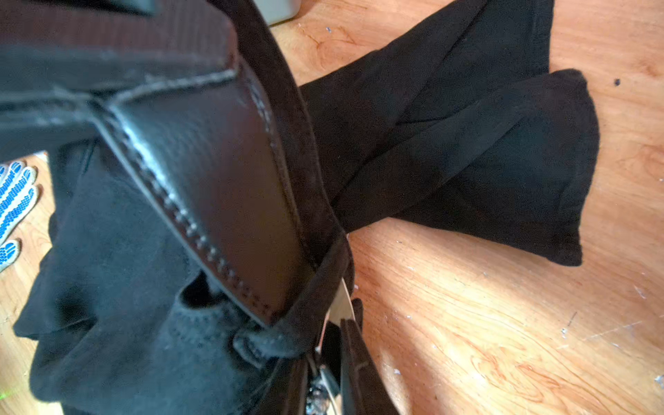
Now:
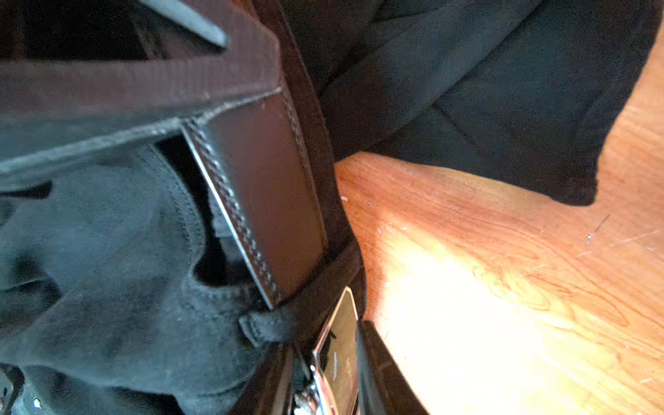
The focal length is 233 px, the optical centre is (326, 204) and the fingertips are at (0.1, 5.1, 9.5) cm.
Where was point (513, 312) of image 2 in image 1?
[510, 403]
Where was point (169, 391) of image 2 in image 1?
out of view
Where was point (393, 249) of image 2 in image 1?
[399, 336]
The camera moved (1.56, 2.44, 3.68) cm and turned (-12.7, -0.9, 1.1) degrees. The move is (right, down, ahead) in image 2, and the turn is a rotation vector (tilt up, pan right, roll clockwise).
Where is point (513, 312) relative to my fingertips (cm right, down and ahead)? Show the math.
Match in image 1: (510, 403)
Lens distortion: small, but non-square pixels can throw off triangulation
Depth ≈ 14.8 cm
Right of the camera ≈ 11.9 cm
Down from the camera ≈ 6.4 cm
From the fingertips = (right, down, depth) - fingertips = (11.9, 6.4, 14.8) - (0.1, 5.1, 9.5) = (11.8, 1.3, 5.3) cm
Between the fingers? no
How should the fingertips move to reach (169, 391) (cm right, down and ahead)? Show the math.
Match in image 1: out of view, so can't triangulate
Depth ≈ 9.0 cm
Right of the camera ≈ -6.1 cm
Down from the camera ≈ 6.7 cm
From the fingertips = (right, down, depth) - fingertips = (-6.1, 6.7, 9.0) - (0.1, 5.1, 9.5) = (-6.2, 1.6, -0.5) cm
Between the fingers? no
